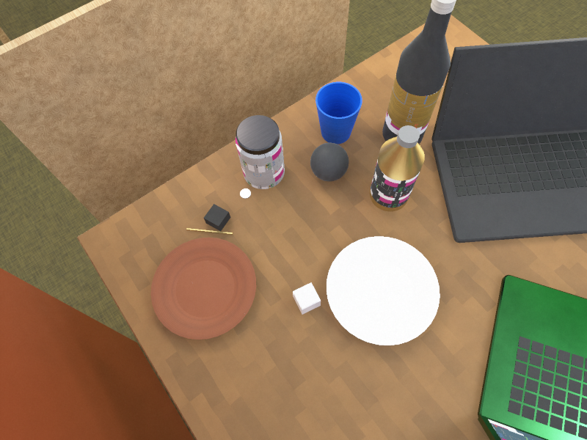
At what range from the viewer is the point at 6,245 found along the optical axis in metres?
1.503

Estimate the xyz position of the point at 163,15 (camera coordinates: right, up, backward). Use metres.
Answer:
(-0.268, 0.424, -0.955)

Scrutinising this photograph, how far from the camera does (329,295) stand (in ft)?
2.380

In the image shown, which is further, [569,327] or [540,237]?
[540,237]

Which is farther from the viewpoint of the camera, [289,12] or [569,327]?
[289,12]

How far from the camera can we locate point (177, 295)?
747mm

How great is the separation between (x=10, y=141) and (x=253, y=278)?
1.396 meters

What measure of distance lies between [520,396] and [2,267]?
1.494 m

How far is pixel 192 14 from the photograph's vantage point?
99.7 cm

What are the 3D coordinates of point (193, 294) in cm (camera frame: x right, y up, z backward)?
(-16.2, -12.0, -74.6)

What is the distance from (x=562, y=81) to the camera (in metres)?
0.760

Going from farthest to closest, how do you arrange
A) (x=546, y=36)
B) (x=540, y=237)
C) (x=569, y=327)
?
(x=546, y=36) > (x=540, y=237) > (x=569, y=327)

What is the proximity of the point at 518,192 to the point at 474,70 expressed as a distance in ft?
0.739

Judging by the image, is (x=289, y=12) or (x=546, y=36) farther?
(x=546, y=36)

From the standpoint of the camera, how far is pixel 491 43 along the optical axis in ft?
5.937

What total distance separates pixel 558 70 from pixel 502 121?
11.5cm

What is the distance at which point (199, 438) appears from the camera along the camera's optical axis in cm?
66.0

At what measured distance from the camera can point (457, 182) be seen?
31.86 inches

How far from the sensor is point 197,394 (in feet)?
2.248

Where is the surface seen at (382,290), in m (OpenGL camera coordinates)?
(0.143, -0.112, -0.740)

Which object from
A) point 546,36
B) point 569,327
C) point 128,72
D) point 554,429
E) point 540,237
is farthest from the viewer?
point 546,36

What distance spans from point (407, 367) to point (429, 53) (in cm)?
46.1

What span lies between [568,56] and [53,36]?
88.1cm
